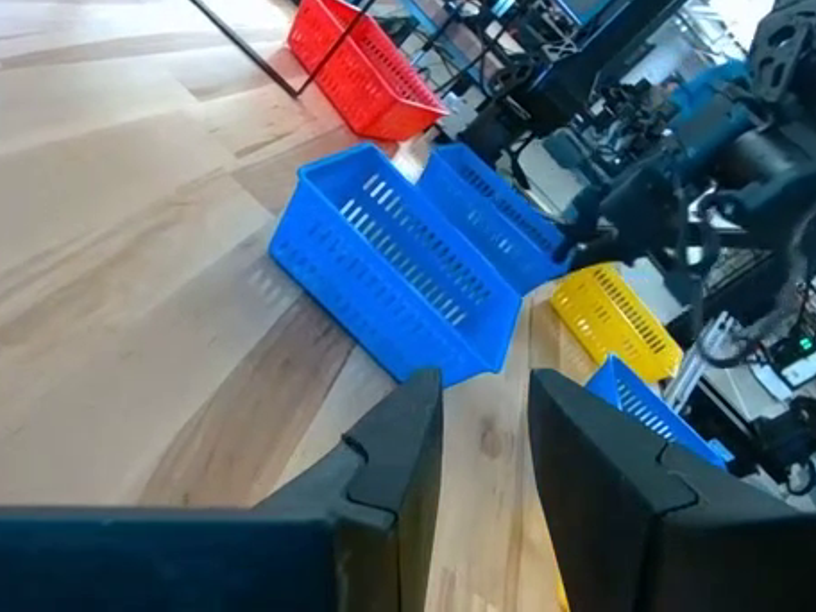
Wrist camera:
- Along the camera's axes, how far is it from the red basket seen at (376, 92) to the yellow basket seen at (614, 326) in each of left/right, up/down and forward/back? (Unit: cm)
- Right: 24.7 centimetres; down: 22.3 centimetres; forward: 8.9 centimetres.
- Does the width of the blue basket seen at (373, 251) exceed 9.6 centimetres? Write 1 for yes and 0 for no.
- 1
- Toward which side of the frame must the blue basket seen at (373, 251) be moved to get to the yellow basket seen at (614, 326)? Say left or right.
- Right.
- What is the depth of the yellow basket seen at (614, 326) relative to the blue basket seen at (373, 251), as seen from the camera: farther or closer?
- Farther.
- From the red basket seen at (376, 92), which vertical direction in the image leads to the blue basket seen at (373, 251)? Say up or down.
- Down.
